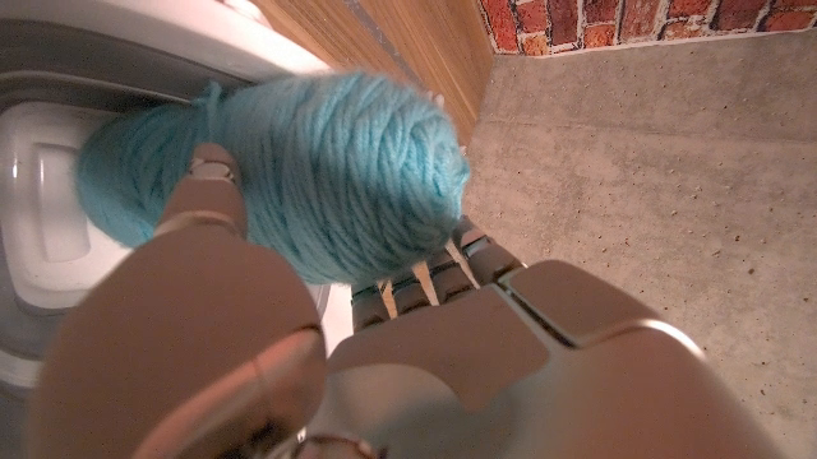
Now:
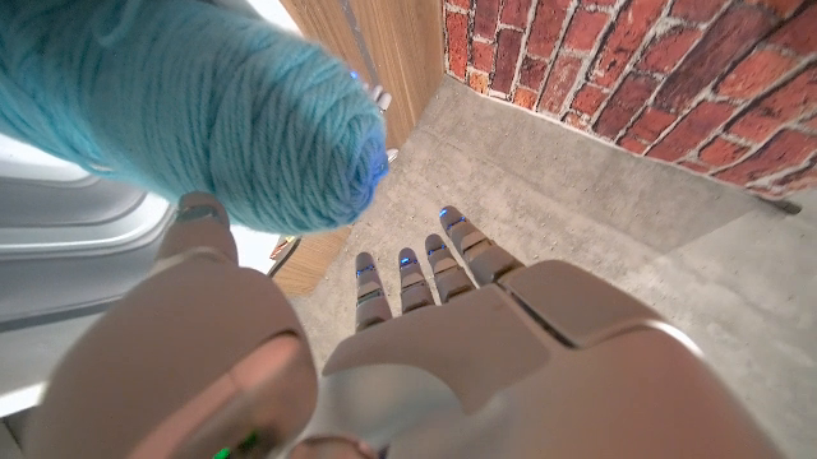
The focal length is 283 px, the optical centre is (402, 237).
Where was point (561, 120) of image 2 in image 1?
[658, 38]
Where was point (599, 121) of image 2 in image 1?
[719, 15]
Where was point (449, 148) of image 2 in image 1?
[521, 128]
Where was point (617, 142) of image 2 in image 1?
[758, 28]
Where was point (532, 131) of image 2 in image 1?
[621, 68]
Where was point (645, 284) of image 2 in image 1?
out of view
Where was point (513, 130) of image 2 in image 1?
[595, 77]
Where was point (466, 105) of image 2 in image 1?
[527, 75]
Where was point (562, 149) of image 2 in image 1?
[671, 72]
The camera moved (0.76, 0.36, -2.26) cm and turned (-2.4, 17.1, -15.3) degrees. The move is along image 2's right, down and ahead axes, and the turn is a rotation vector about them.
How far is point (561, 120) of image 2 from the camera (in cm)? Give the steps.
In image 1: (658, 38)
Lens distortion: small, but non-square pixels can throw off triangulation
Estimated depth ≈ 74.7 cm
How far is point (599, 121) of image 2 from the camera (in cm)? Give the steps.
In image 1: (719, 15)
Lens distortion: small, but non-square pixels can throw off triangulation
Estimated depth ≈ 68.6 cm
